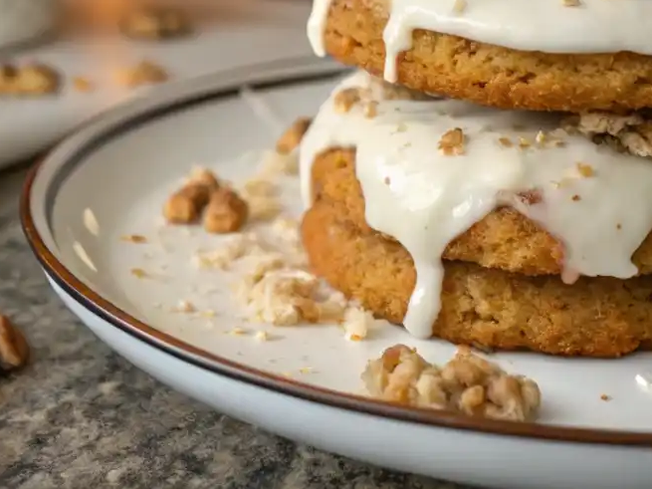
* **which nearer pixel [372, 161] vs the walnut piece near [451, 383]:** walnut piece near [451, 383]
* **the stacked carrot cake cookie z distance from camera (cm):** 27.7
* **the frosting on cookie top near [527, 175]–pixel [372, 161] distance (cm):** 3.0
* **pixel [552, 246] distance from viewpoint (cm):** 28.2
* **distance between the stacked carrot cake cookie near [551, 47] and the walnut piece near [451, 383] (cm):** 5.9
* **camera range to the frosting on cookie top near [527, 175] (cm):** 28.4
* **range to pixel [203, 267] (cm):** 31.0
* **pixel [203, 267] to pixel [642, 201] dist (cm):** 8.4
